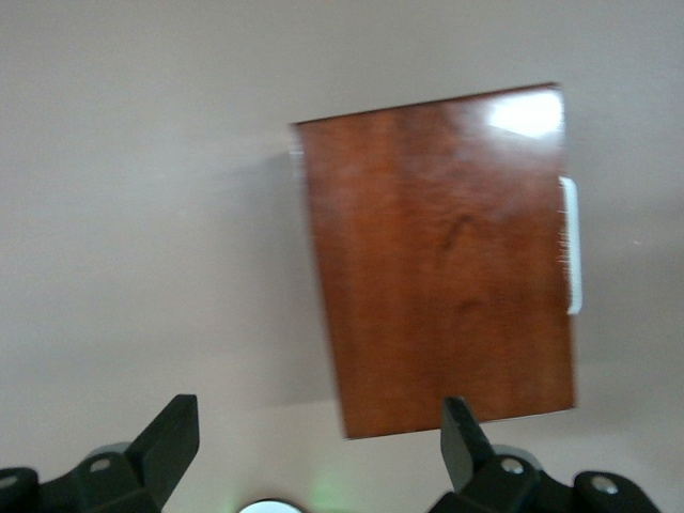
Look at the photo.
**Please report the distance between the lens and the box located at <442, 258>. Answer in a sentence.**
The distance between the lens and the box located at <442, 258> is 42.0 centimetres.

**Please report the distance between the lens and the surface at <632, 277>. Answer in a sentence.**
The distance between the lens and the surface at <632, 277> is 63.1 centimetres.

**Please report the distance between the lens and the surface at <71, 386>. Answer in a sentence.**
The distance between the lens and the surface at <71, 386> is 69.1 centimetres.

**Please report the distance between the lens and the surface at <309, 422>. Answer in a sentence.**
The distance between the lens and the surface at <309, 422> is 69.0 centimetres.

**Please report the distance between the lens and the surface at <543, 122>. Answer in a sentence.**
The distance between the lens and the surface at <543, 122> is 39.4 centimetres.

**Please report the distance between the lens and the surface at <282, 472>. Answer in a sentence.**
The distance between the lens and the surface at <282, 472> is 70.9 centimetres.

